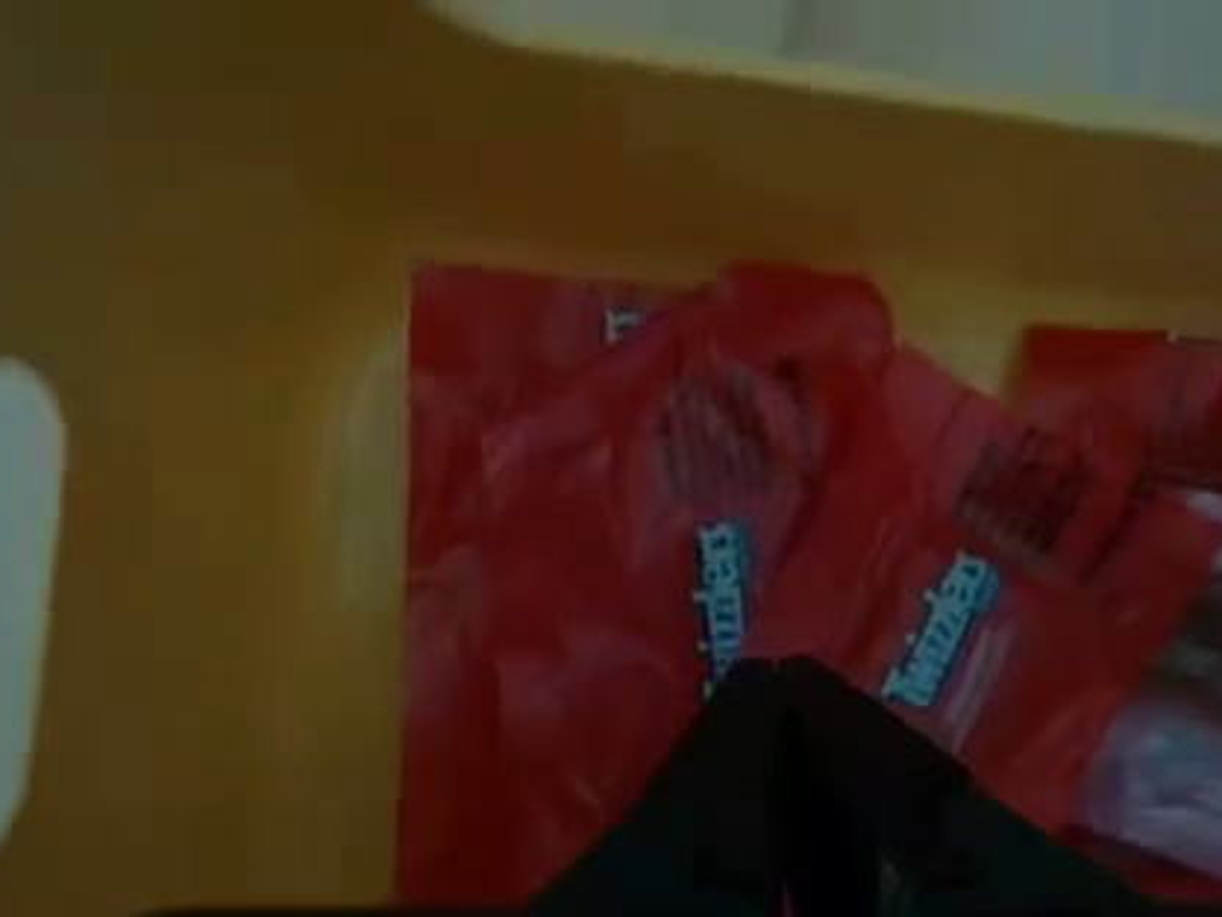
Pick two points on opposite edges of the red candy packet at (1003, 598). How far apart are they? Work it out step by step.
Physical span ≈ 5.2 cm
Edge pixels: (823, 501), (1141, 672)
Span in the image = √((1141 - 823)² + (672 - 501)²) = 361 px
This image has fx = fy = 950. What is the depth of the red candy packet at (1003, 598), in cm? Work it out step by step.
Depth = focal length × physical span / span in the image = 950 × 5.2 / 361 = 13.7 cm
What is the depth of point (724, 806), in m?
0.07
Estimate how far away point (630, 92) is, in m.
0.11
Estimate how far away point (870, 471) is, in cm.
13.8
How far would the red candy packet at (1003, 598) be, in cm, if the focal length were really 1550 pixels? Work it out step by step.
Depth = focal length × physical span / span in the image = 1550 × 5.2 / 361 = 22.3 cm
